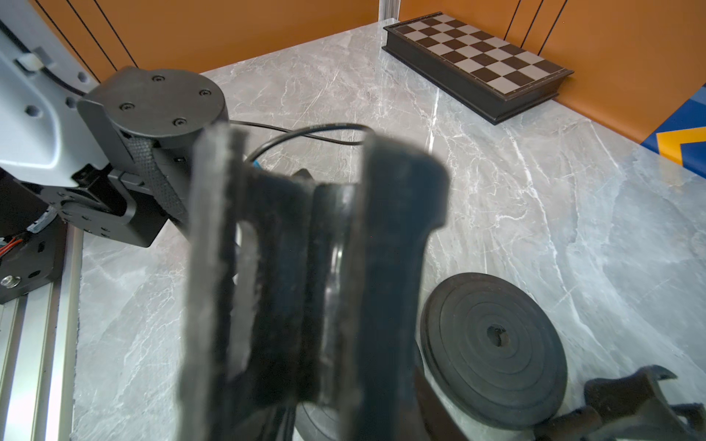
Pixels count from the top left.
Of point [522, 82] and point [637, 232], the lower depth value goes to point [637, 232].
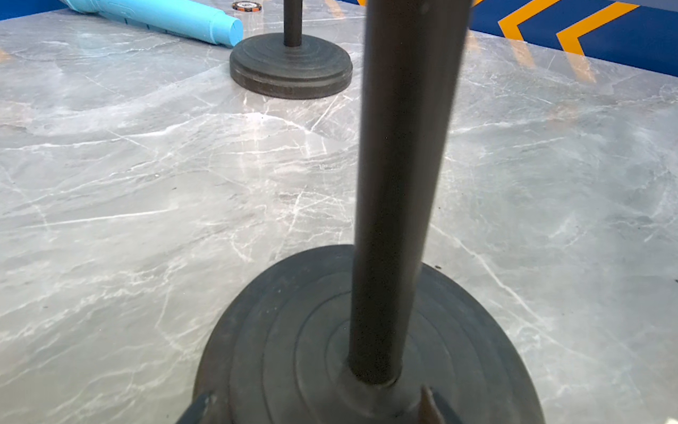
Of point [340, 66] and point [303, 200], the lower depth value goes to point [303, 200].
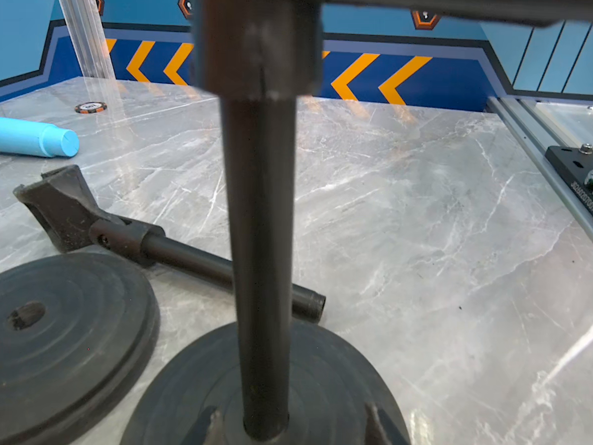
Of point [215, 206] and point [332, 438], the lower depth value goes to point [332, 438].
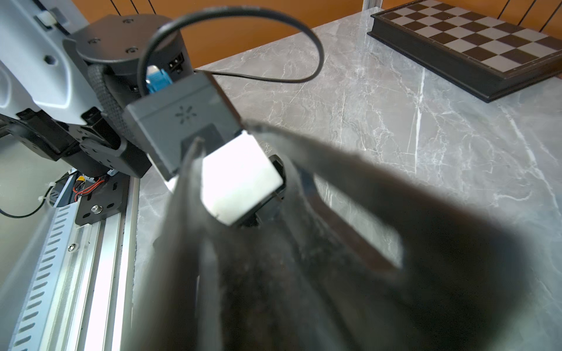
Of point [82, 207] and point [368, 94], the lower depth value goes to point [82, 207].
